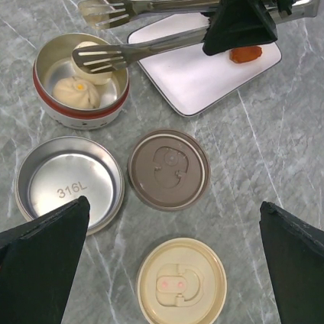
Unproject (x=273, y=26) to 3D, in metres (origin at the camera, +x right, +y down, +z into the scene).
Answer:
(0.106, -0.127, 0.277)

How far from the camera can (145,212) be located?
40.0 cm

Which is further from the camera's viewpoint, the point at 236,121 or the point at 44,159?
the point at 236,121

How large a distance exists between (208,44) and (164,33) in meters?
0.187

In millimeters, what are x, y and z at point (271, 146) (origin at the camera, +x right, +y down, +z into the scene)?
(184, -26, 489)

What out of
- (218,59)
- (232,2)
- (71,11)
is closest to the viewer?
(232,2)

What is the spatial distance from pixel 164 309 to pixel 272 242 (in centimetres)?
28.2

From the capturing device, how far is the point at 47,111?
38.8 cm

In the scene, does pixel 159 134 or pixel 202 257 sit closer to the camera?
pixel 202 257

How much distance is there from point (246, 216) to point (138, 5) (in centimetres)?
31.0

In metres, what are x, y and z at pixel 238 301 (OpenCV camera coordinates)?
(0.104, 0.191, 0.395)

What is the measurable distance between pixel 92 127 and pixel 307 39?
0.484 m

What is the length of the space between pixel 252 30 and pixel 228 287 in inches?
12.56

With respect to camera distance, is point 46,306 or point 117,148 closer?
point 46,306

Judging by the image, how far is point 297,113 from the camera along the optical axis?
1.730 feet

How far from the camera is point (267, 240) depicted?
0.132 metres

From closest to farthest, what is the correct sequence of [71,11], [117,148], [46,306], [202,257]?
[46,306]
[202,257]
[117,148]
[71,11]

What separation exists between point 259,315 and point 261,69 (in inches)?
15.19

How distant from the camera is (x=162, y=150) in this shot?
1.405 feet

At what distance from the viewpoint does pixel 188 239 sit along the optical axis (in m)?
0.384

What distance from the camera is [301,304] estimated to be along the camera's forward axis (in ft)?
0.299

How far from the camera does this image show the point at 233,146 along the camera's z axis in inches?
18.46

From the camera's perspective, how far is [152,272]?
369 mm
